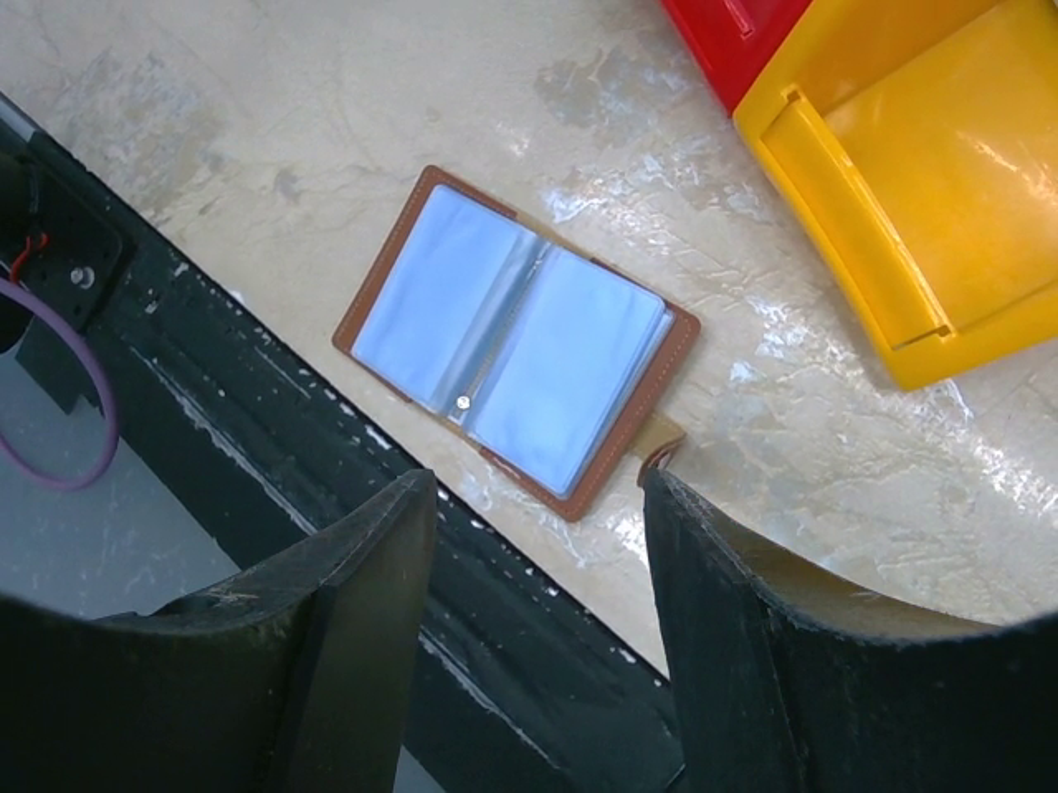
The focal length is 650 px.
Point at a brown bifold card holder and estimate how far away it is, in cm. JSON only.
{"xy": [450, 379], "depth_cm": 30.2}
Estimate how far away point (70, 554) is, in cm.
39.7
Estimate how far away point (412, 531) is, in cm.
12.3
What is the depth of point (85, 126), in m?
0.411
